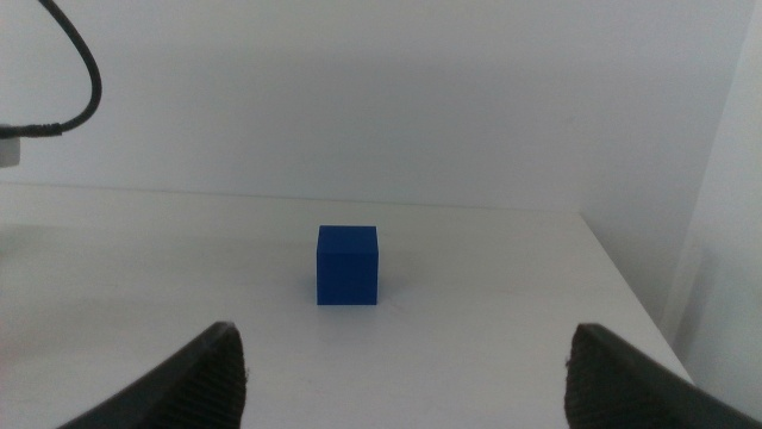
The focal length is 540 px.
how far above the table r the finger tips approximately 17.4 cm
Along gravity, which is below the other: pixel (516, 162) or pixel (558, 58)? pixel (516, 162)
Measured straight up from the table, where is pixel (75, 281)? approximately 0.0 cm
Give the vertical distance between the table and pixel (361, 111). approximately 11.4 cm
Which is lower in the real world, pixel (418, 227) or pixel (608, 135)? pixel (418, 227)
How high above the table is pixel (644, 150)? approximately 8.6 cm
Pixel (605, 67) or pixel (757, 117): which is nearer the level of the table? pixel (757, 117)
